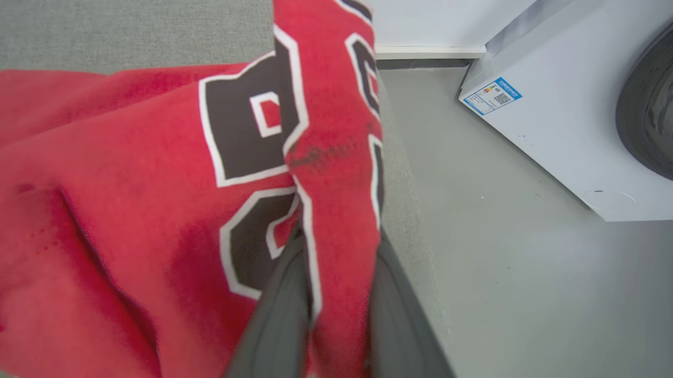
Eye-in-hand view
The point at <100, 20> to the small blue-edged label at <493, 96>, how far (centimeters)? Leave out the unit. 75
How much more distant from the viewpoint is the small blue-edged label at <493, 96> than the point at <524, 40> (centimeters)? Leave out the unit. 9
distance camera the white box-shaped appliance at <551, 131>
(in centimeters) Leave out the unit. 65
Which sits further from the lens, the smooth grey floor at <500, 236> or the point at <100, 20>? smooth grey floor at <500, 236>
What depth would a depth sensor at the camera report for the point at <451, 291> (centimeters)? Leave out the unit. 62
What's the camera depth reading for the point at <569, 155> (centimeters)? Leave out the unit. 68
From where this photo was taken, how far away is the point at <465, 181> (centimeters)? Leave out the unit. 69
